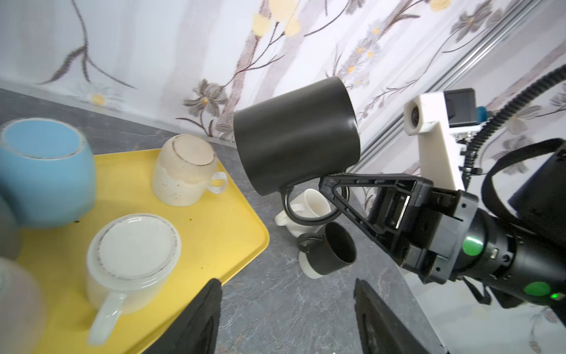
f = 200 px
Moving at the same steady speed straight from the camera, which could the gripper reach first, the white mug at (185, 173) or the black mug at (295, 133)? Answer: the black mug
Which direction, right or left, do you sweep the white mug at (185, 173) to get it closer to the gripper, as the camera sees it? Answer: right
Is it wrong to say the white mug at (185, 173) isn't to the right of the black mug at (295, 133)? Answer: no
